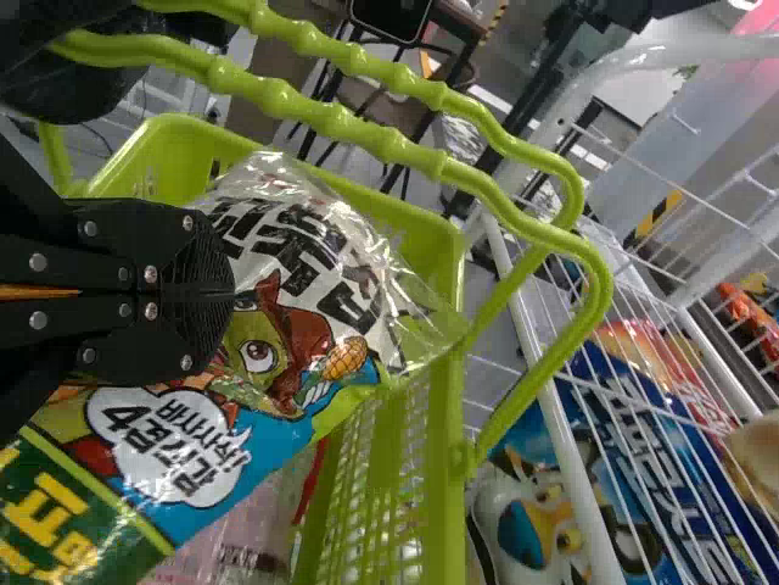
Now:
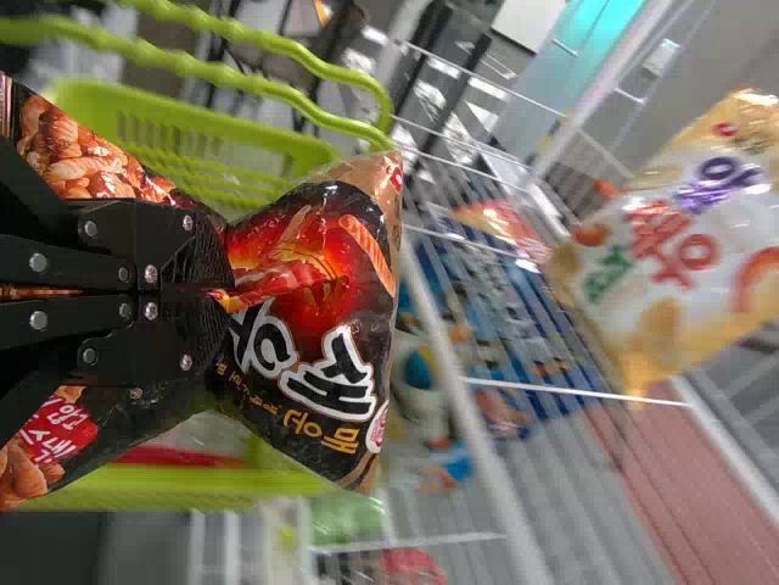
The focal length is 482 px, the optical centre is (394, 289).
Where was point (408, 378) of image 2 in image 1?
[503, 540]
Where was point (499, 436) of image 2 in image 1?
out of view
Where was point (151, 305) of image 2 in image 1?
on the gripper
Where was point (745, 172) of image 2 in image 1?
out of view
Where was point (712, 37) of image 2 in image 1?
out of view
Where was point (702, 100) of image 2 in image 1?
out of view
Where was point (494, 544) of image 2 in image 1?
out of view
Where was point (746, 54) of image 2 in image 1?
out of view
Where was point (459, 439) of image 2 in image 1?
out of view
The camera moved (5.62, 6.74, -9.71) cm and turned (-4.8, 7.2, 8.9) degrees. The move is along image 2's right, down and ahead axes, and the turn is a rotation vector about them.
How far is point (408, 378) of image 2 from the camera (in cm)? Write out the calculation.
In image 1: (503, 540)
Lens distortion: small
Corrected for the turn = (503, 540) rotated by (4.8, -7.2, -8.9) degrees = (470, 472)
Shift in y = 472 − 378 = 94 px
Pixels from centre = 472 − 289 = 183 px
Depth = (focal length × move down − pixels from centre × move ahead) ÷ shift = (482 × 6.74 − 183 × (-9.71)) ÷ 94 = (3248.68 − (-1776.93)) ÷ 94 = 5025.61 ÷ 94 = 53.5 cm
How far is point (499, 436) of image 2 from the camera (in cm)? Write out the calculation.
In image 1: out of view, so can't triangulate
Estimated depth ≈ 45.4 cm
